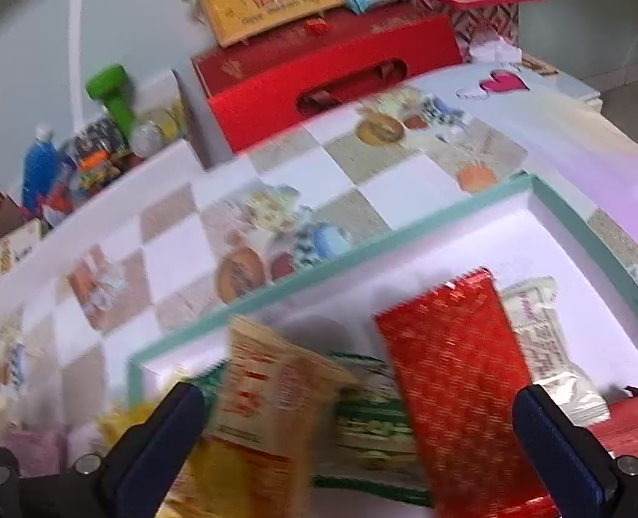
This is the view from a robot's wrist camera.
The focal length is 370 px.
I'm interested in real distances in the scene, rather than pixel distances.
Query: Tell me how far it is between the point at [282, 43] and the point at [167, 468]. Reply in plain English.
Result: The distance is about 49.9 cm.
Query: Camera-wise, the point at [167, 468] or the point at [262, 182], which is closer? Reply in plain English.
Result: That would be the point at [167, 468].
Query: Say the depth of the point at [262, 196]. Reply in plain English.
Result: Estimated at 30.3 cm.
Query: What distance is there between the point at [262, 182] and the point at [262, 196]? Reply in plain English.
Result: About 1.7 cm, straight-line.
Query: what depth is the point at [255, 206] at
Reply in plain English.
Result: It's roughly 29.9 cm from the lens.
